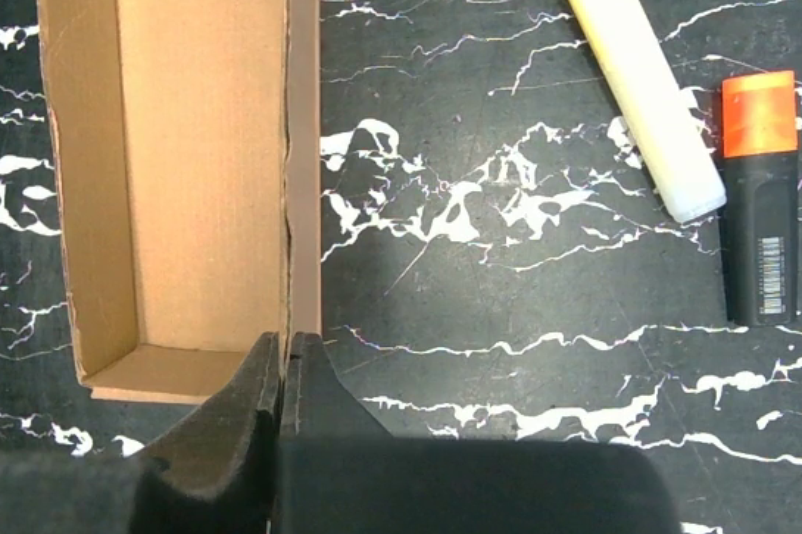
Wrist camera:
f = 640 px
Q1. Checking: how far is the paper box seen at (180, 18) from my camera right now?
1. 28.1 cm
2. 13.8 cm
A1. 1

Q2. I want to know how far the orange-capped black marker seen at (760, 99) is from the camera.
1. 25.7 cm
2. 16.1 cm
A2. 1

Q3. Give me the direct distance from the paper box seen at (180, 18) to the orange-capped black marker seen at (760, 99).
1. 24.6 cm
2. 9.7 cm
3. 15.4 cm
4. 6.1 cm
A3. 1

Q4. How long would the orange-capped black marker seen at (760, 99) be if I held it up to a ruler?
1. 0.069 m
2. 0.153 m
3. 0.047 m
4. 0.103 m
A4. 4

